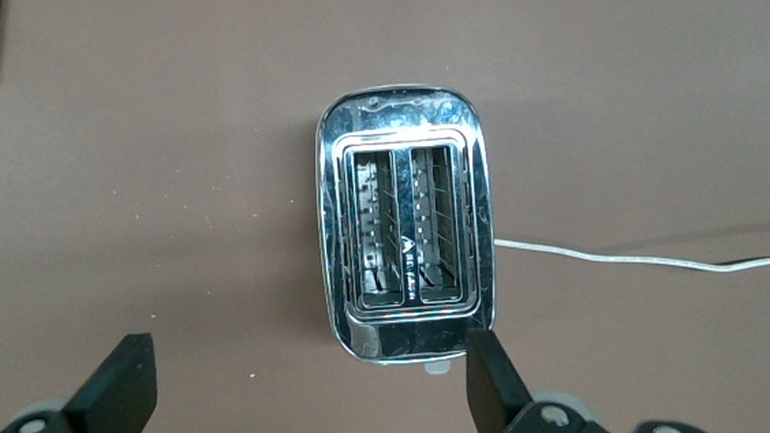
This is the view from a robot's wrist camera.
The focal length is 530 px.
**Question:** fingertips to the toaster under 74 cm?
**Answer:** Yes

